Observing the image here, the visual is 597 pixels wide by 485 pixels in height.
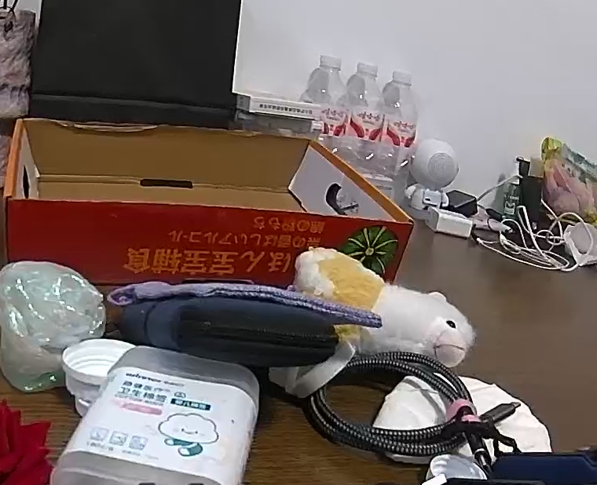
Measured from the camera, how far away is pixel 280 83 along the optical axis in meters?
0.88

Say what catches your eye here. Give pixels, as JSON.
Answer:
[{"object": "clear cotton-swab box", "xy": [162, 438]}]

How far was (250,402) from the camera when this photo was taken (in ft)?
0.74

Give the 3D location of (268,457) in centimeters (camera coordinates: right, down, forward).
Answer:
(-1.2, 9.8, 25.4)

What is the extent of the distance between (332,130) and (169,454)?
0.73 metres

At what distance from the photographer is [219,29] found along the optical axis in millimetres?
713

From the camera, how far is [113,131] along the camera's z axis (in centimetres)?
58.7

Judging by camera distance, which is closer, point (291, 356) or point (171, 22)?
point (291, 356)

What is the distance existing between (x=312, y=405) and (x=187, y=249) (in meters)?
0.18

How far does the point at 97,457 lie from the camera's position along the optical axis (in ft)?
0.56

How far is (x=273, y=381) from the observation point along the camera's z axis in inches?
12.05

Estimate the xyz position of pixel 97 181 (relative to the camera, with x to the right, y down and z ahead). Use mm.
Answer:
(-213, -70, 602)

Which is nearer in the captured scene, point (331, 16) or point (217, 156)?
point (217, 156)

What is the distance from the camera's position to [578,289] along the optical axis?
72.6cm

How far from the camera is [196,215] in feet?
1.37

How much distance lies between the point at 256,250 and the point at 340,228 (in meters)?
0.07

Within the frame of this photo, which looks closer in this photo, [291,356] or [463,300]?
[291,356]

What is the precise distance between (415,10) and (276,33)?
0.801ft
